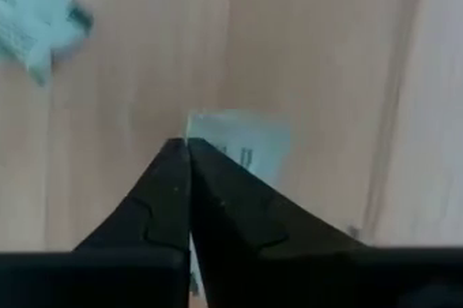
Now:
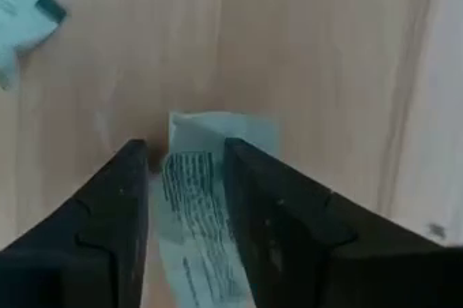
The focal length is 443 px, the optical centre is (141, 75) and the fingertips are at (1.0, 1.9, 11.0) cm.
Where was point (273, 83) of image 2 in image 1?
[275, 85]
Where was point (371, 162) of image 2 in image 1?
[363, 157]
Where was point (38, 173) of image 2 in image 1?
[66, 167]
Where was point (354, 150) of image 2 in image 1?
[348, 146]
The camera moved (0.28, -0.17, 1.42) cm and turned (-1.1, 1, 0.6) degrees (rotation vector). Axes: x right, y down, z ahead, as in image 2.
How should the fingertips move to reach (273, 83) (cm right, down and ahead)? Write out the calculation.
Same point in image 1: (275, 85)
Lens distortion: small
Without the rotation = (275, 85) rotated by (1.1, -1, -0.6) degrees = (267, 75)
Parallax in y = 75 - 83 = -8 px, too small to triangulate
Depth ~ 10.7 cm
Right of the camera = (x - centre x) * depth / focal length = (273 - 141) * 10.7 / 443 = 3.2 cm
Down from the camera = (y - centre y) * depth / focal length = (83 - 75) * 10.7 / 443 = 0.2 cm
Offset = (right, down, depth) - fingertips = (3.2, 0.2, 10.7) - (1.0, 1.9, 11.0) = (2.2, -1.7, -0.3) cm
Is that point where the fingertips would close? maybe
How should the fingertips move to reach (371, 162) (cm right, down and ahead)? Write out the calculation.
Same point in image 1: (363, 157)
Lens distortion: small, but the parallax is too slight for a reliable depth
Depth ~ 11.1 cm
Right of the camera = (x - centre x) * depth / focal length = (371 - 141) * 11.1 / 443 = 5.8 cm
Down from the camera = (y - centre y) * depth / focal length = (162 - 75) * 11.1 / 443 = 2.2 cm
Offset = (right, down, depth) - fingertips = (5.8, 2.2, 11.1) - (1.0, 1.9, 11.0) = (4.8, 0.3, 0.1) cm
Is that point where the fingertips would close? maybe
